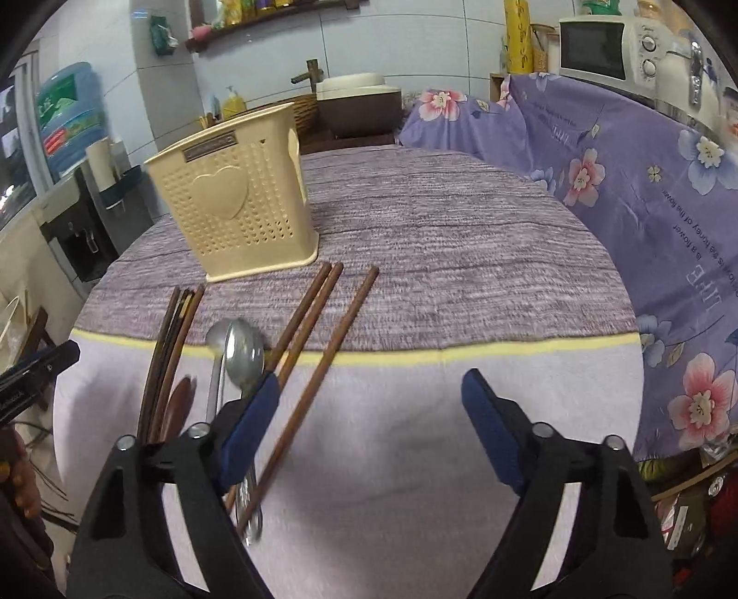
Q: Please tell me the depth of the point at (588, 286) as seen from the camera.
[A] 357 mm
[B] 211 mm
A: [B] 211 mm
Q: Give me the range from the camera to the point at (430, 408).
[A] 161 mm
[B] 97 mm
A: [A] 161 mm
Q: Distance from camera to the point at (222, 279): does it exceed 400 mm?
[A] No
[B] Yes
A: [A] No
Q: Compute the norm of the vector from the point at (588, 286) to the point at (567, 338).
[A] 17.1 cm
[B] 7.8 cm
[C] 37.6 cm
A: [B] 7.8 cm
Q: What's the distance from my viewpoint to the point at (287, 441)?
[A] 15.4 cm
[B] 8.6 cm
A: [A] 15.4 cm
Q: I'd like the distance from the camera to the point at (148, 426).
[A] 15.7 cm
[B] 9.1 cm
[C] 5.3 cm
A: [A] 15.7 cm
